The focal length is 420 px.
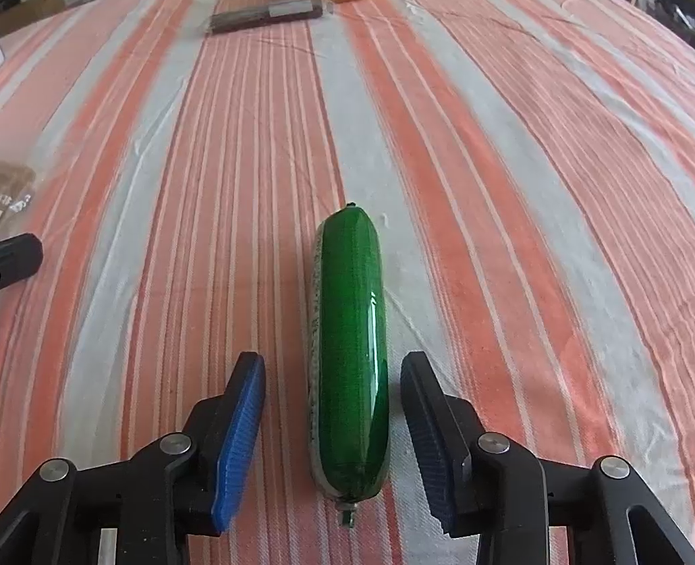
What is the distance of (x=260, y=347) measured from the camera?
0.440ft

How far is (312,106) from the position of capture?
211mm

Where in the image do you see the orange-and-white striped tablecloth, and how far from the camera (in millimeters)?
(570, 190), 177 millimeters

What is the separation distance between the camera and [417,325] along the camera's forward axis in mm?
139

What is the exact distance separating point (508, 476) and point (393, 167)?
14.5 centimetres

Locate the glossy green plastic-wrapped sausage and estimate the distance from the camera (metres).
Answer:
[349, 345], 0.113 metres

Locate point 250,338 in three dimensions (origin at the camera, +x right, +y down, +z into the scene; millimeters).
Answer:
(-32, 19, 136)

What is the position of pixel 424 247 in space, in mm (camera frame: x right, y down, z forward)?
(29, -13, 158)

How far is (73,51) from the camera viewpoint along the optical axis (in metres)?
0.291

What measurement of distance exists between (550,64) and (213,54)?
252 mm

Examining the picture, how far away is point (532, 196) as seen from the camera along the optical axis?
175 millimetres

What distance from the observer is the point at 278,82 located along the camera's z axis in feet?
0.752

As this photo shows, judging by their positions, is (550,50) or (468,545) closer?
(468,545)

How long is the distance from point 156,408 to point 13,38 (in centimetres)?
60.0

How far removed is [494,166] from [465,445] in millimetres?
145

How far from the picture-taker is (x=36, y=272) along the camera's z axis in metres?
0.149

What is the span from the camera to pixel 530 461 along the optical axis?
0.072 metres

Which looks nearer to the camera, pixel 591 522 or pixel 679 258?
pixel 591 522

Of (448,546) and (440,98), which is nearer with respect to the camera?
(448,546)
